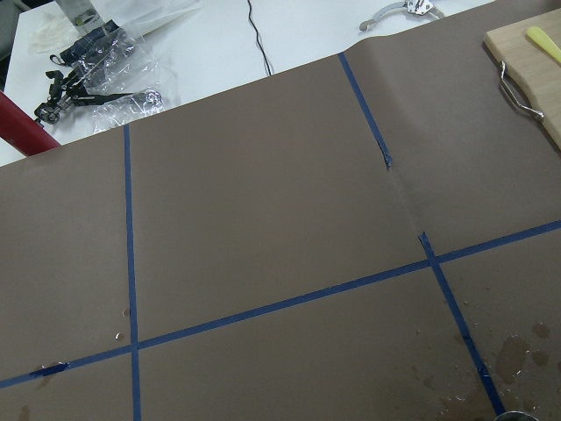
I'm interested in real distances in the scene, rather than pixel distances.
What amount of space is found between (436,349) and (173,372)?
0.32 meters

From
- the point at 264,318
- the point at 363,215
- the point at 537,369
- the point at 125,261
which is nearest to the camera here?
the point at 537,369

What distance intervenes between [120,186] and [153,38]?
0.51m

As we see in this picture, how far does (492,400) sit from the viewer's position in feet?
1.40

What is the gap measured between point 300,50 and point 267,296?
573mm

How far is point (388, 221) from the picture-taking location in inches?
21.35

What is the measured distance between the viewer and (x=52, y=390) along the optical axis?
0.53 m

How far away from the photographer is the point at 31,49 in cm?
106.9

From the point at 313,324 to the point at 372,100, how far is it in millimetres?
357

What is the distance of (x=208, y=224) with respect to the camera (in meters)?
0.60

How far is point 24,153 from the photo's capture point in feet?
2.48

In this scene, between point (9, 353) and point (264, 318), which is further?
point (9, 353)

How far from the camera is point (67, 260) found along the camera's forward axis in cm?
62.4

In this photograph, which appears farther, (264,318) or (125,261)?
(125,261)

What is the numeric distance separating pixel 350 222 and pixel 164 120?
1.251ft

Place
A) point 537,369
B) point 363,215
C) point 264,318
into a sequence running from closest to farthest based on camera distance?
1. point 537,369
2. point 264,318
3. point 363,215

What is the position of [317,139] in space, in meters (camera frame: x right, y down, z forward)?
(0.056, -0.112, 0.627)

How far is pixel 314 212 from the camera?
1.876 feet

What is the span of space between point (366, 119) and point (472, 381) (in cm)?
38.2

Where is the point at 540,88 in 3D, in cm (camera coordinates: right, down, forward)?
(36.1, -17.4, 56.5)

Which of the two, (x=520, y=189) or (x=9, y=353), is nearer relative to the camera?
(x=520, y=189)

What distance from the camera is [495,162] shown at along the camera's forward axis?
21.56 inches

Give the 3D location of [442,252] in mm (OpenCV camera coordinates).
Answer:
(201, 49, 508)
